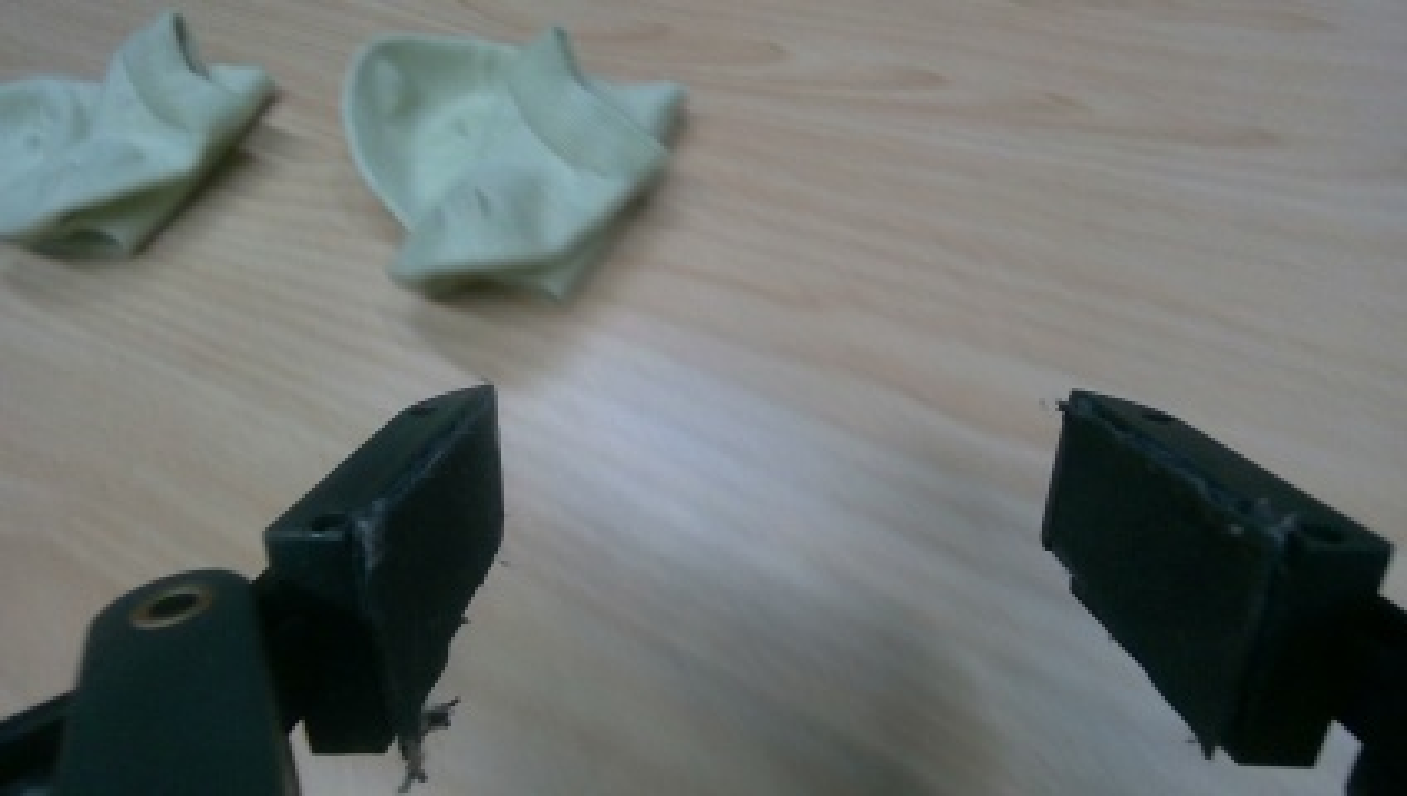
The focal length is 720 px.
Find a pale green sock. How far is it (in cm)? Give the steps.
Position in the image: (509, 150)
Edge pixels: (353, 153), (661, 169)
Apparent size = sqrt((661 - 353)^2 + (169 - 153)^2) = 308 px
Physical size: about 8.5 cm
Distance from the camera = focal length * physical size / apparent size = 720 * 8.5 / 308 = 19.9 cm
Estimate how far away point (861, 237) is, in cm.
17.7
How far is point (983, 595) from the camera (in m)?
0.125
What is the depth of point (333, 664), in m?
0.066
